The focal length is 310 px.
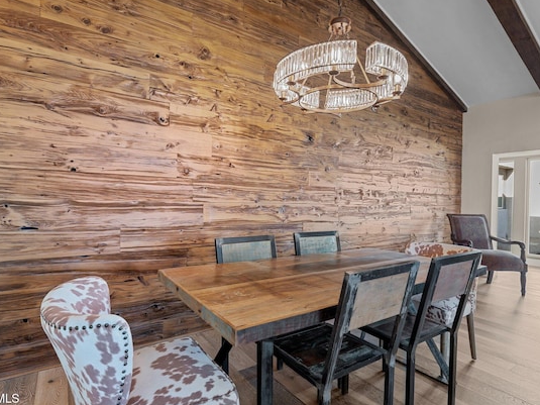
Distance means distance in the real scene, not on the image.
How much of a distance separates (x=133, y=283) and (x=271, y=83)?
7.46 feet

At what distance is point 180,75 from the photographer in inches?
104

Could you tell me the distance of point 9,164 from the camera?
2001 millimetres

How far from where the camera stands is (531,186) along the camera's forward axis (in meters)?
5.44

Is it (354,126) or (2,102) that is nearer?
(2,102)

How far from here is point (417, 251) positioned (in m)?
2.71

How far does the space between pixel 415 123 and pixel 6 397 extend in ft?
17.4

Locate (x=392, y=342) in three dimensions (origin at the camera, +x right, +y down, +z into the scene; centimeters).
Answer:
(59, 68, 150)

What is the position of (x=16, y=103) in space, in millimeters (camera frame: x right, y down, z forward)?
(-1642, -641, 2015)

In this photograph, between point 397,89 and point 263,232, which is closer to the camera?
point 397,89

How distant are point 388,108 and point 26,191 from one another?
4182 mm

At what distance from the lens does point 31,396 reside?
1.84 m

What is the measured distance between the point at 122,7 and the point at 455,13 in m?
3.82

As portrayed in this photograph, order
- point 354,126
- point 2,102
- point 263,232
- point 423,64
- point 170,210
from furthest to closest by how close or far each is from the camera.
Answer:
point 423,64, point 354,126, point 263,232, point 170,210, point 2,102

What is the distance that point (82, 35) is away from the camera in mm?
2218

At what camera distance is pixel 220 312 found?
1.23 meters

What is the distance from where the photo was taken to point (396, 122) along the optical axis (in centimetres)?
446

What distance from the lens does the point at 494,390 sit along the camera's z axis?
192 cm

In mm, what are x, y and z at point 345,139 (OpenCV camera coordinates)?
(943, -780, 3883)

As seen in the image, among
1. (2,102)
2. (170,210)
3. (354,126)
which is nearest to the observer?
(2,102)

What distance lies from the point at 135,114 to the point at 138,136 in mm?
172

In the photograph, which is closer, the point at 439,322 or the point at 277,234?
the point at 439,322

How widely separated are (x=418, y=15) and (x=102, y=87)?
12.9ft
